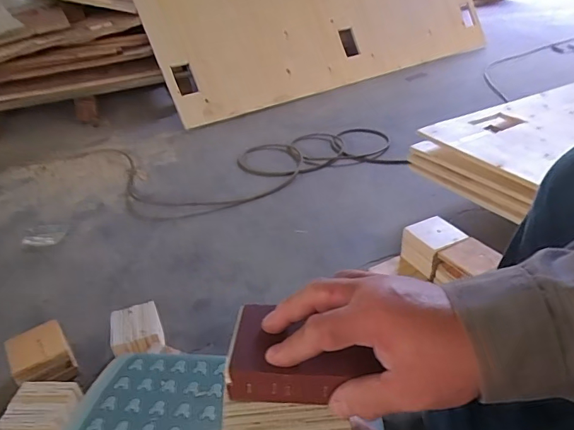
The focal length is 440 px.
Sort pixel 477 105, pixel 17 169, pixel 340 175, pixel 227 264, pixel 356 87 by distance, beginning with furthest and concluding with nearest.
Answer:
1. pixel 356 87
2. pixel 477 105
3. pixel 17 169
4. pixel 340 175
5. pixel 227 264

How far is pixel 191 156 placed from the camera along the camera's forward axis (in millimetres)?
1624

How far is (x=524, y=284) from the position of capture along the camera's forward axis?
261mm

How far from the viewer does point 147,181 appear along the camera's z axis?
149.9cm

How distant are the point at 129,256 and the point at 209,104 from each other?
3.179 feet

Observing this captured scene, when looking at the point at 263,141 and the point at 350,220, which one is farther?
the point at 263,141

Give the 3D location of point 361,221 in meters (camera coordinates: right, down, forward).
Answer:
(0.213, 0.019, 1.239)

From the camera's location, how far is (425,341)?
262 mm

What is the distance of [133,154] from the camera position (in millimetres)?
1678

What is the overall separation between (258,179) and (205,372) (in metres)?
1.042

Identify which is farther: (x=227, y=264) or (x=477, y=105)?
(x=477, y=105)

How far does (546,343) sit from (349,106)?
1.780 m

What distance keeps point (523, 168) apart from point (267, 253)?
25.16 inches

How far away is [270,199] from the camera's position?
1.316 meters

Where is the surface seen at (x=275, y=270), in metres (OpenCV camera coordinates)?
(-0.028, 0.136, 1.060)

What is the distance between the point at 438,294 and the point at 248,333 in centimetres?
14.6

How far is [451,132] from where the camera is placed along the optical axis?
1179 millimetres

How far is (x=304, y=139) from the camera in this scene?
5.632 feet

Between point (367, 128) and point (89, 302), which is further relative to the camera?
point (367, 128)

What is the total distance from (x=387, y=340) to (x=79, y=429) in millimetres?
323

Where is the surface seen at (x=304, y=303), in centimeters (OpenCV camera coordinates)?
(1.3, 6.5, 31.8)

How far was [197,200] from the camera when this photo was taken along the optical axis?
135.2cm

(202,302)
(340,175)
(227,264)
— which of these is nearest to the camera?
(202,302)
